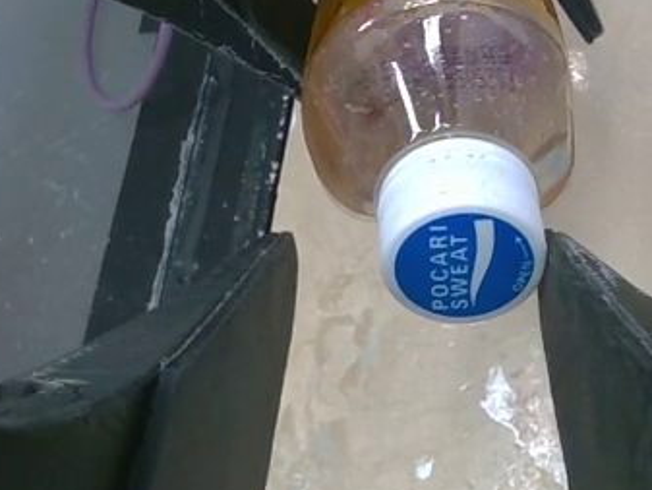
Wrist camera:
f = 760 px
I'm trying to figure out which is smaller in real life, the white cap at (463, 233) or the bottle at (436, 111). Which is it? the white cap
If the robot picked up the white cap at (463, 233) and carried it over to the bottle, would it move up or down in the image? up
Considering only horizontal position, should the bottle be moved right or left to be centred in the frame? left
